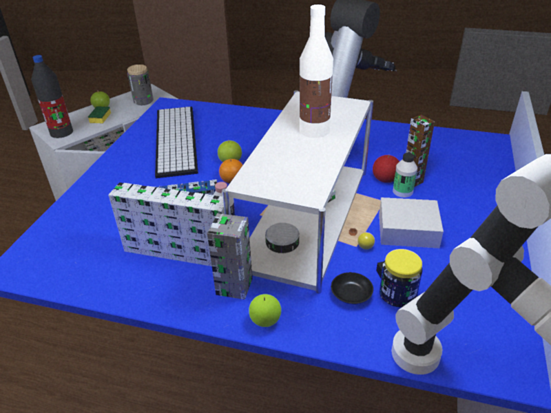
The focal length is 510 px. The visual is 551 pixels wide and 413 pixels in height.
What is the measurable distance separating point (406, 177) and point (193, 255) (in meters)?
0.618

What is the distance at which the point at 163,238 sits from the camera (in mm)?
1236

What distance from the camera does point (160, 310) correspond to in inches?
45.19

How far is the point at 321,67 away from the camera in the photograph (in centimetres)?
114.2

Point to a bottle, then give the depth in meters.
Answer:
(315, 80), 1.159 meters

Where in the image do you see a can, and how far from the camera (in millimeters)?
(282, 237), 1254 millimeters

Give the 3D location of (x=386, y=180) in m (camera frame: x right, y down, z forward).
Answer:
(0.322, -0.075, 1.480)

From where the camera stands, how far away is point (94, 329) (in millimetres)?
2244

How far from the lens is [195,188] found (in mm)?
1448

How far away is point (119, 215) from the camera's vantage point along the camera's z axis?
1225 millimetres

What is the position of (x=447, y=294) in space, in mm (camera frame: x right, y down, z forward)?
(285, 147, 849)

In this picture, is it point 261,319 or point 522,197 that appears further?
point 261,319

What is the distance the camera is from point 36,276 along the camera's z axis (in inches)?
48.93

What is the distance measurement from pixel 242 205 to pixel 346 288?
0.415 m

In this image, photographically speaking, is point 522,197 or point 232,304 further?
point 232,304

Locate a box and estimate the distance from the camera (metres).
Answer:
[164, 221], 1.200 metres

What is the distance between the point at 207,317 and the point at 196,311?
0.032m

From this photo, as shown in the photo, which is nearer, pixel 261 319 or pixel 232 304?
pixel 261 319

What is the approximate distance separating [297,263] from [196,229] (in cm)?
25.5

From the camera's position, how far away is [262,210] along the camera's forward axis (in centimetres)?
142.1

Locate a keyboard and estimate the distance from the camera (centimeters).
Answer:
(175, 143), 169.2 centimeters
